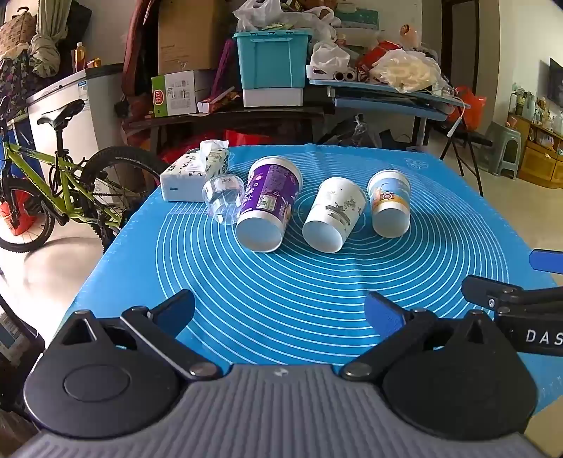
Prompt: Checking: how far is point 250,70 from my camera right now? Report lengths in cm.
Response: 94.7 centimeters.

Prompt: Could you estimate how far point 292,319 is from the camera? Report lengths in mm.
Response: 230 millimeters.

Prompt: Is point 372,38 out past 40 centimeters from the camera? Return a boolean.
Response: True

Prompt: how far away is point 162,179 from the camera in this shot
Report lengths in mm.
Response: 385 millimeters.

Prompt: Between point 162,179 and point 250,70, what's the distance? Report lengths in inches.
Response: 32.0 inches.

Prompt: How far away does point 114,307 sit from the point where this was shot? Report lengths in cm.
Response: 23.1 centimeters.

